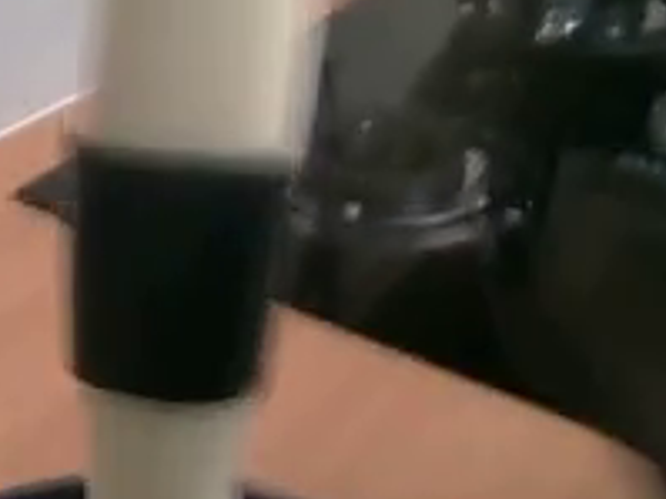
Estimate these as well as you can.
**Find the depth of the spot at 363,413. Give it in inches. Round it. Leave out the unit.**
22

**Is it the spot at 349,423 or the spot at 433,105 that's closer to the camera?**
spot at 349,423

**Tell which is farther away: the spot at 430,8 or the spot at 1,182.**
spot at 430,8

